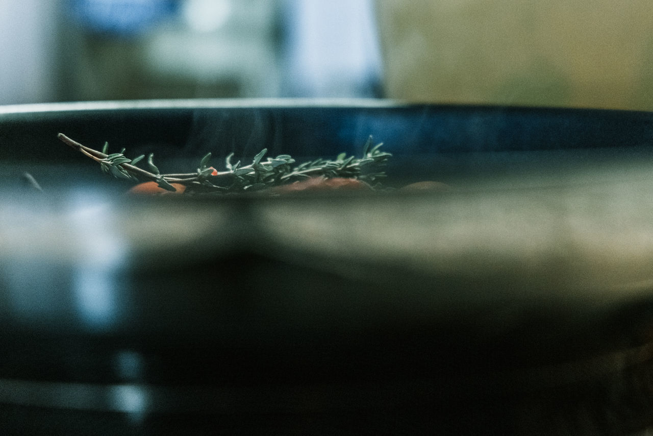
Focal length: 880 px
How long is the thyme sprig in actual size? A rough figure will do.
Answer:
About 10 cm, I think.
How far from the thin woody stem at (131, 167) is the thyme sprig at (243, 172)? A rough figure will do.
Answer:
~3 cm
